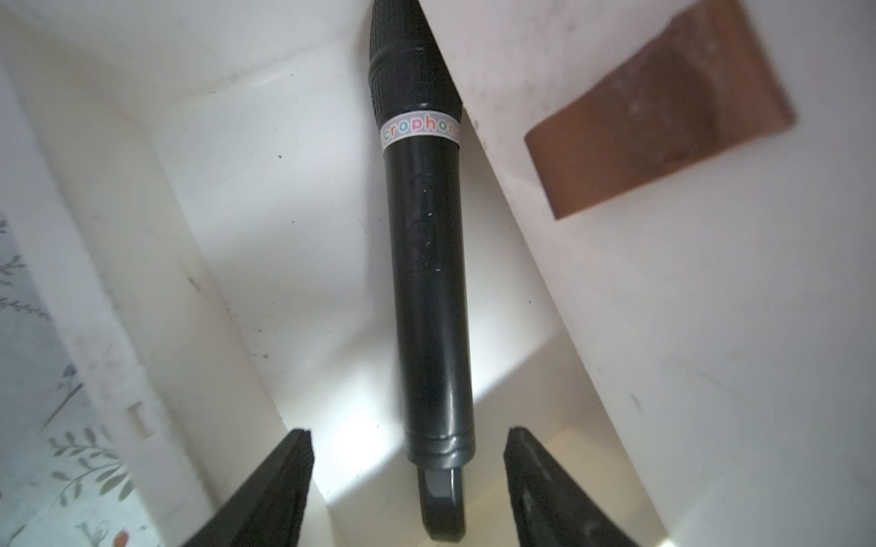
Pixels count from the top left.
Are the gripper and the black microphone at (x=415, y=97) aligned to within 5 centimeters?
no
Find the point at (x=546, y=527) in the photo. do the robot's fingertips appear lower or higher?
higher
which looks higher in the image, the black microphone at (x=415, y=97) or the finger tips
the black microphone at (x=415, y=97)
